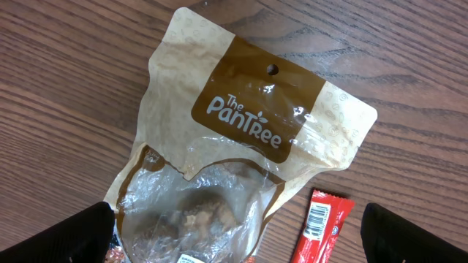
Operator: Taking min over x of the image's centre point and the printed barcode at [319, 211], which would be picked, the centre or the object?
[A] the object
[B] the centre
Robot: B
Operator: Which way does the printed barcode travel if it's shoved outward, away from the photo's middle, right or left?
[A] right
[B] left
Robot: A
